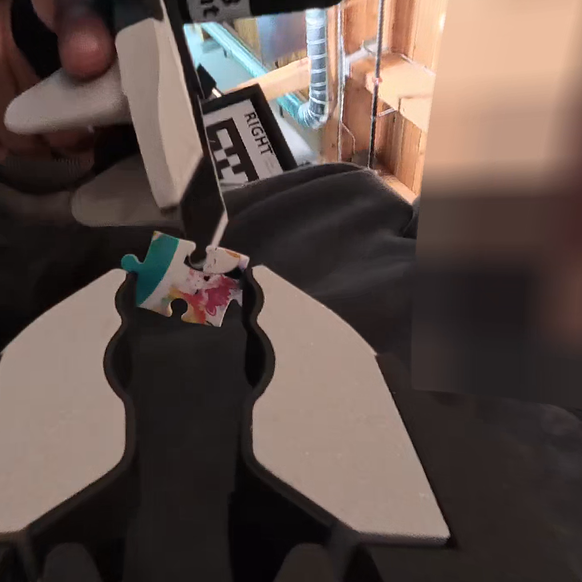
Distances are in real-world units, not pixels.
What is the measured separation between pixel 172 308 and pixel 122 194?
71mm

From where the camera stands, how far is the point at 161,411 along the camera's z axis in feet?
0.95

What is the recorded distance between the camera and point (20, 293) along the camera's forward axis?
1.059 feet

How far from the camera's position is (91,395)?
0.252 feet

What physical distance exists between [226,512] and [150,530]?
4.5cm

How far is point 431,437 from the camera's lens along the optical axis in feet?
0.27

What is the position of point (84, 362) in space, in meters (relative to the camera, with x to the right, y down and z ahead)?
(-0.041, 0.014, 0.084)

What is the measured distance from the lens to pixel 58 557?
0.170ft

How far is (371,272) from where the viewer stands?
0.39 m

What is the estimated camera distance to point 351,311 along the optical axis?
363mm

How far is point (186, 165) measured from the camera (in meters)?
0.13

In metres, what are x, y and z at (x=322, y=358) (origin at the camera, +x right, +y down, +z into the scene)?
(0.005, 0.014, 0.095)

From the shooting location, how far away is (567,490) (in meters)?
0.33

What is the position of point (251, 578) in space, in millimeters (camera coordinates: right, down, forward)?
(-23, 162, 254)
